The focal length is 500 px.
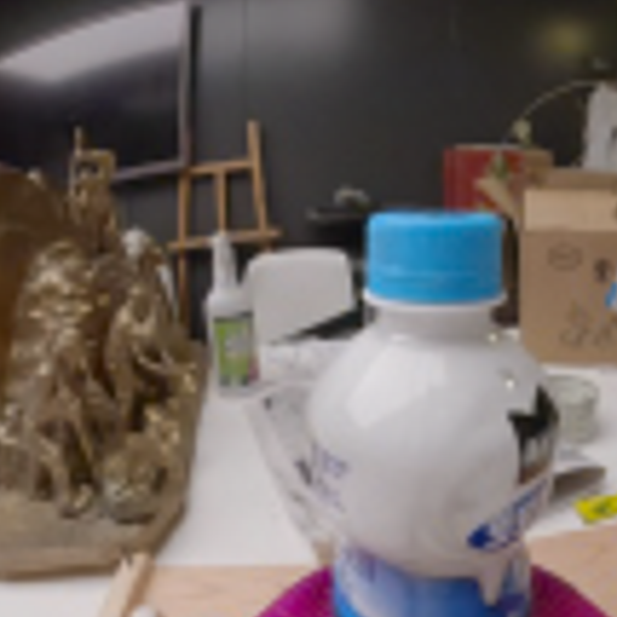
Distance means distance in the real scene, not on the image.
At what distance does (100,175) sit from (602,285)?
723mm

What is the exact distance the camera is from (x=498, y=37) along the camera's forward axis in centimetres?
220.2

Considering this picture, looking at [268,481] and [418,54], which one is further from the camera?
[418,54]

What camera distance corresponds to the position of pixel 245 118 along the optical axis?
7.456ft

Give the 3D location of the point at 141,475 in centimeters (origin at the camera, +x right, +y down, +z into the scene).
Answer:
(-15.5, 13.9, 41.2)

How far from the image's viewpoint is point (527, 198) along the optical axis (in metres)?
0.738

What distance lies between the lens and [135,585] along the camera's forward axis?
331mm

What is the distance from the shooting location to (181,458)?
0.500 m

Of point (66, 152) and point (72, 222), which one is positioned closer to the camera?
point (72, 222)

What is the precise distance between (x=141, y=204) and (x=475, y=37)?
183.4 centimetres

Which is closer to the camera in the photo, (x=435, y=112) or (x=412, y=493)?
(x=412, y=493)

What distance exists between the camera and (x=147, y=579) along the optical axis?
35.0 cm

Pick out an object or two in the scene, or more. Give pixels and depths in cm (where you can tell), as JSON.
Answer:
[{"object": "water bottle", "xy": [429, 510]}, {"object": "brown sculpture", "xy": [77, 394], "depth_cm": 42.5}]

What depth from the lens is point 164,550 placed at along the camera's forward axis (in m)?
0.393

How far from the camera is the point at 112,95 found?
2175 mm

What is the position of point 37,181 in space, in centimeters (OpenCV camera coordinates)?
(-39.9, -18.8, 62.2)

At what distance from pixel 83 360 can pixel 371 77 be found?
2.172 metres

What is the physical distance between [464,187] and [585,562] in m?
1.802
